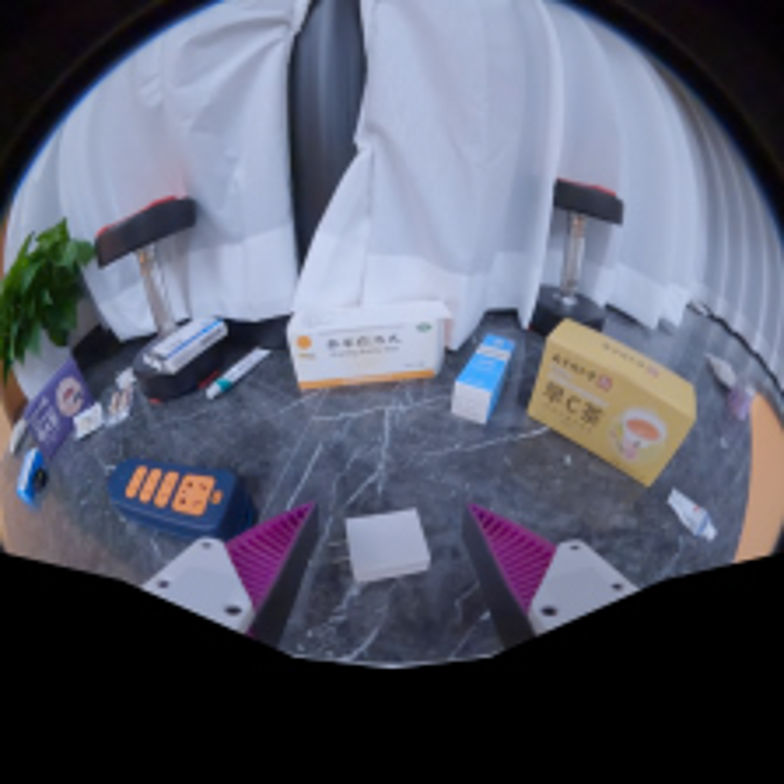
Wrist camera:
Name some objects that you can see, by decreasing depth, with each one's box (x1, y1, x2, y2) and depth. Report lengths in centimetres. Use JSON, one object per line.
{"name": "white tube", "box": [206, 350, 270, 399], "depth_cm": 41.8}
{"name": "white orange medicine box", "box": [287, 301, 452, 388], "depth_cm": 33.2}
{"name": "blue white box", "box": [144, 318, 228, 374], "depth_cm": 30.3}
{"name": "black lamp", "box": [532, 178, 623, 336], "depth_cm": 30.1}
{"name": "blue white box", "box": [452, 336, 514, 424], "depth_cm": 29.3}
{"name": "yellow tea box", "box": [528, 322, 696, 486], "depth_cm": 23.9}
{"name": "white square box", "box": [346, 511, 430, 581], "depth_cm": 18.5}

